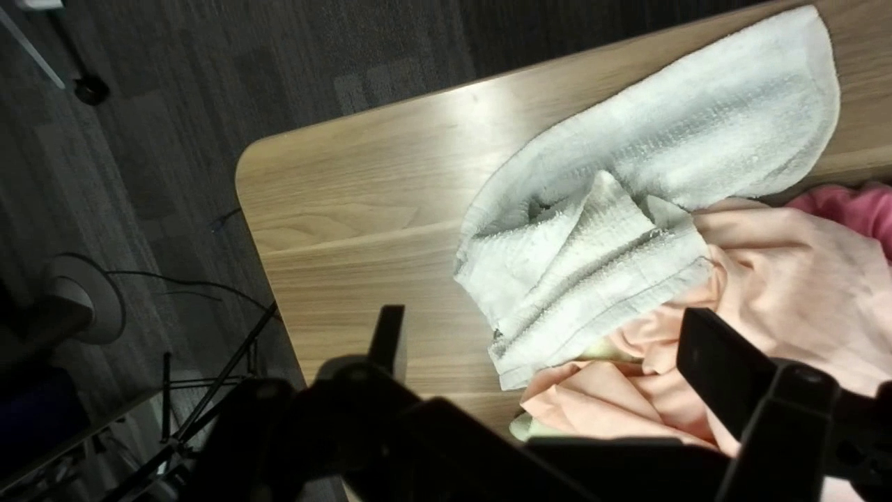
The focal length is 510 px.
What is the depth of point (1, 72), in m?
1.466
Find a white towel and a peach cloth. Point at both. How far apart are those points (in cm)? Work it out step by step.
White towel: pixel (583, 248), depth ~ 34.9 cm
Peach cloth: pixel (797, 288), depth ~ 32.2 cm
Offset in the image plane ~ 13.0 cm
Depth offset = 34.9 - 32.2 = 2.7 cm
Straight-line distance = sqrt(offset in the image plane**2 + depth offset**2) = sqrt(13.0**2 + 2.7**2) = 13.3 cm
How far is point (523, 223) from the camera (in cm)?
39.8
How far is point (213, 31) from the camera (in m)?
1.222
